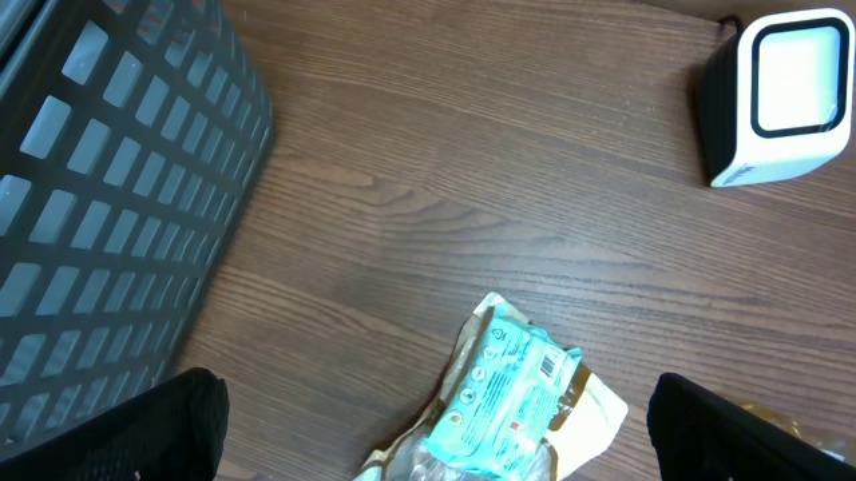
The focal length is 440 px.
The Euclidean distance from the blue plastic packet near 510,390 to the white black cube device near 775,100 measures 31 centimetres.
